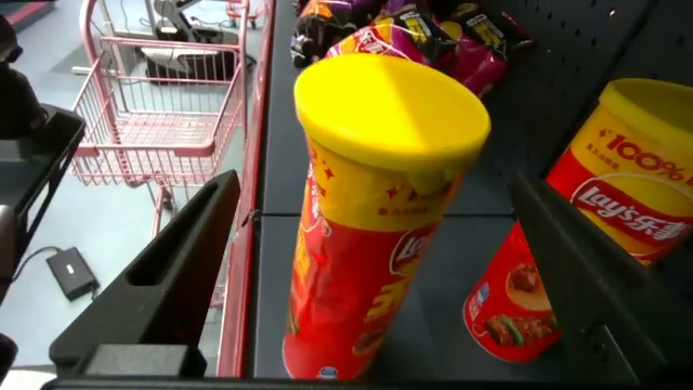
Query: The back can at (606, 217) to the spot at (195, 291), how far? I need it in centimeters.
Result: 19.8 cm
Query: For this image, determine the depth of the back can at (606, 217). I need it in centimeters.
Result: 18.3 cm
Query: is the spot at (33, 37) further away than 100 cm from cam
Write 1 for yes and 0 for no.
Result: 1
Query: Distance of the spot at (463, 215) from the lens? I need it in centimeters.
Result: 40.5 cm
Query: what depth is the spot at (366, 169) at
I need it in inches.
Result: 4.3 in
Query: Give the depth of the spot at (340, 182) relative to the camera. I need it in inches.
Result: 4.6 in
